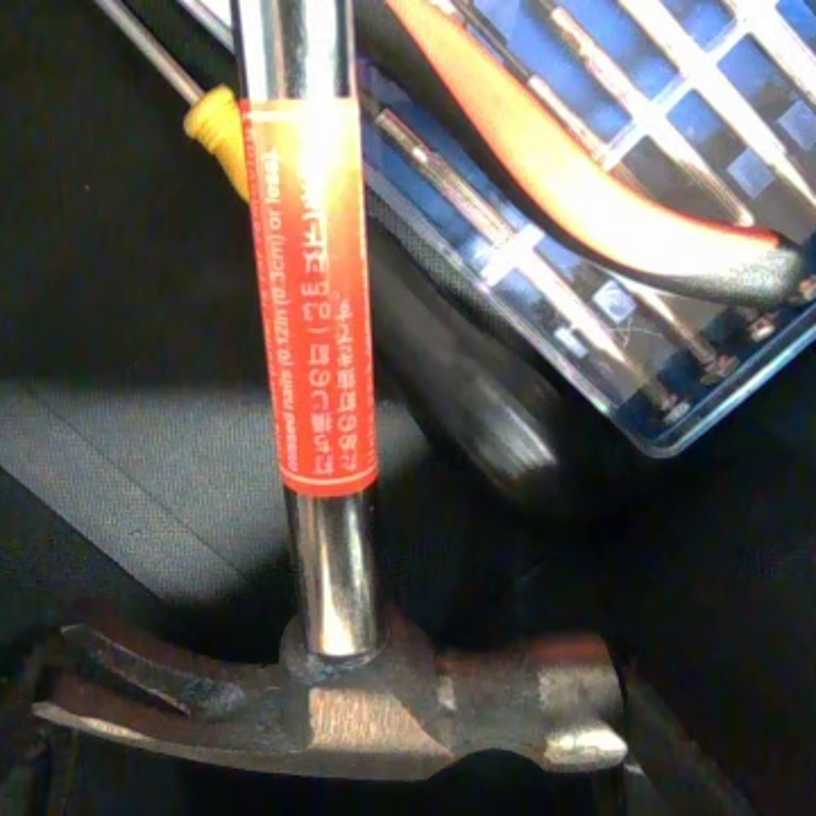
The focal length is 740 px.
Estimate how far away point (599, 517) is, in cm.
12.4
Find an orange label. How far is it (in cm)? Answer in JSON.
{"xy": [304, 150], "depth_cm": 6.0}
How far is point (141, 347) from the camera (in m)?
0.139
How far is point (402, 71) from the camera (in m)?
0.080
